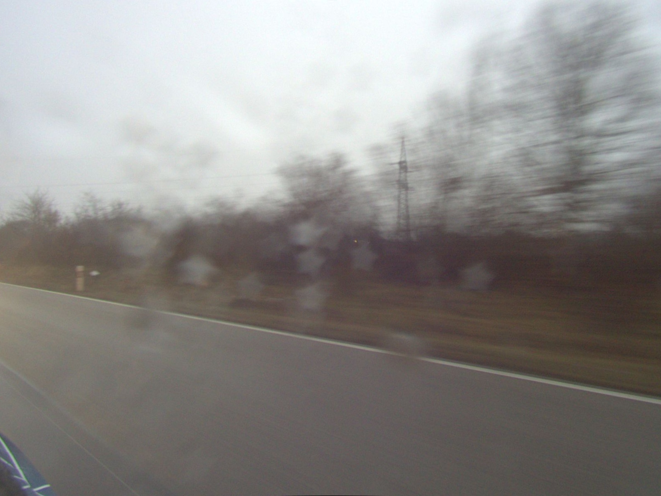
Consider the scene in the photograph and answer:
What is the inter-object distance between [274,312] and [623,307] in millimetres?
8042

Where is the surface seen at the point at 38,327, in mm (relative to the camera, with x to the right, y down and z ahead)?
(-6203, 1633, 8819)

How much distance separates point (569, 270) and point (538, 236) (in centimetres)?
97

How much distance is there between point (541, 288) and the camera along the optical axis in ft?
28.1

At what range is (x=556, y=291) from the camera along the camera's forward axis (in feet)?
27.2

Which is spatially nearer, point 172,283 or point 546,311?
point 546,311

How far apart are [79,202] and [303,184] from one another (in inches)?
834

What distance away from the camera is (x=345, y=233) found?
40.5 ft

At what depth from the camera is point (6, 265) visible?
1663 inches

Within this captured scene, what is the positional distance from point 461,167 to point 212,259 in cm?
1084

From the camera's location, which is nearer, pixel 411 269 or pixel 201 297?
pixel 411 269

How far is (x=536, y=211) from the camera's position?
8.98 m

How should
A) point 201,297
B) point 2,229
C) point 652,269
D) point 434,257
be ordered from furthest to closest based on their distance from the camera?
point 2,229 > point 201,297 > point 434,257 > point 652,269

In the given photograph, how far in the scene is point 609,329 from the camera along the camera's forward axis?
23.1 ft

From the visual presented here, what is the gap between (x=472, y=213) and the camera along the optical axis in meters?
10.1

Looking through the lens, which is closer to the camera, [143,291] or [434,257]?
[434,257]

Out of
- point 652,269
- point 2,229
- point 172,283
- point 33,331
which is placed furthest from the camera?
point 2,229

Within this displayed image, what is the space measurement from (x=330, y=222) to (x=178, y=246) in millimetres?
9112

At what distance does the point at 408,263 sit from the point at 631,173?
531cm

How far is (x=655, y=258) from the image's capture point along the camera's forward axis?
7.88 m

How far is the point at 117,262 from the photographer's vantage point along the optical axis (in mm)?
23661

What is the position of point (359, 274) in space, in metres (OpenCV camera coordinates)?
(0.84, 0.74, 11.86)

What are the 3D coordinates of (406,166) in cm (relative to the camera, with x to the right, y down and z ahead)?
(238, -246, 1279)
